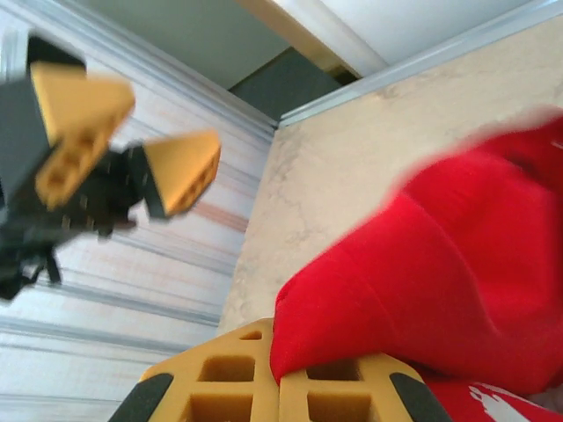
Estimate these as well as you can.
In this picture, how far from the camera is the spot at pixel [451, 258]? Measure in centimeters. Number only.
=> 7.8
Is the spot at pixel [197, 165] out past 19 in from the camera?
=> no
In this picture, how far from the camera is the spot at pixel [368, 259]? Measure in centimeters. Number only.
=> 7.4
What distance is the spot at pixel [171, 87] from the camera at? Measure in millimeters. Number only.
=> 734
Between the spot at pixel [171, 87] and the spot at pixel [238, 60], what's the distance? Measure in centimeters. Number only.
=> 264.0
